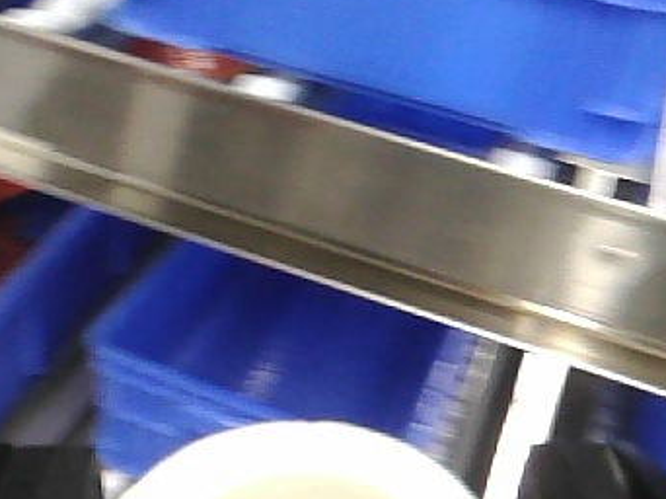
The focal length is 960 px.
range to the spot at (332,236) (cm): 51.8
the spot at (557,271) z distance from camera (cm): 49.2
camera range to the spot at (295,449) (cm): 11.1
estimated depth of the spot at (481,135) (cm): 55.7
